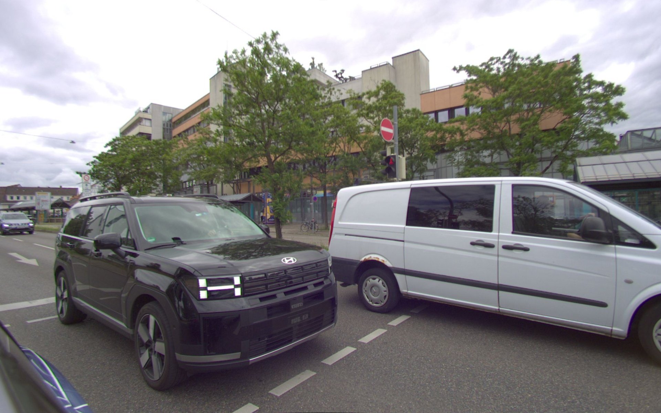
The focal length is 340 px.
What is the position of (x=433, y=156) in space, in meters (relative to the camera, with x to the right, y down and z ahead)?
(7.66, -3.37, 24.27)

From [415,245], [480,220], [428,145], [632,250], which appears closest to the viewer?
[632,250]

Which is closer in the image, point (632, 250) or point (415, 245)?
point (632, 250)

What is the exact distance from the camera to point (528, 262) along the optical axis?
3754mm

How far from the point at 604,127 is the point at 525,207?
26344 millimetres

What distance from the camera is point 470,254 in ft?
13.4

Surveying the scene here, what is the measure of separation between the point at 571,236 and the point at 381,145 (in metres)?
23.5

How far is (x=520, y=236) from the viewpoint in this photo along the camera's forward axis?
467 centimetres

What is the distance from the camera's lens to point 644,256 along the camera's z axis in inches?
128

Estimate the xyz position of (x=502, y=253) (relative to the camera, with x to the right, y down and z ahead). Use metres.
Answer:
(2.01, 0.53, 3.91)

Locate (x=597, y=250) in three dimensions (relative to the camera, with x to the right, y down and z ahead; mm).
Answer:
(2722, 438, 3440)

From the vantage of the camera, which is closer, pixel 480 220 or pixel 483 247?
pixel 483 247

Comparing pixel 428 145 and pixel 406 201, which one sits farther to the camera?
pixel 428 145

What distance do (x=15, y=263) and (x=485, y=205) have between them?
529 inches

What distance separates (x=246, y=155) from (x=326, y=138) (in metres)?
3.83

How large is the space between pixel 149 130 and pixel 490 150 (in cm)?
6973

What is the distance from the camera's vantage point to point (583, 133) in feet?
78.6

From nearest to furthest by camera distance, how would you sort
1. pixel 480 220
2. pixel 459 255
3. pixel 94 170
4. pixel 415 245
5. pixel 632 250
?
pixel 632 250
pixel 459 255
pixel 415 245
pixel 480 220
pixel 94 170

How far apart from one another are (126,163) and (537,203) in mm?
52755

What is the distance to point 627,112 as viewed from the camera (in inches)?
947

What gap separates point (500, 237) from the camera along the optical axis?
395 centimetres

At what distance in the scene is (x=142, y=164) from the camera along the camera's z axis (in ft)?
158

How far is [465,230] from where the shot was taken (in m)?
4.24
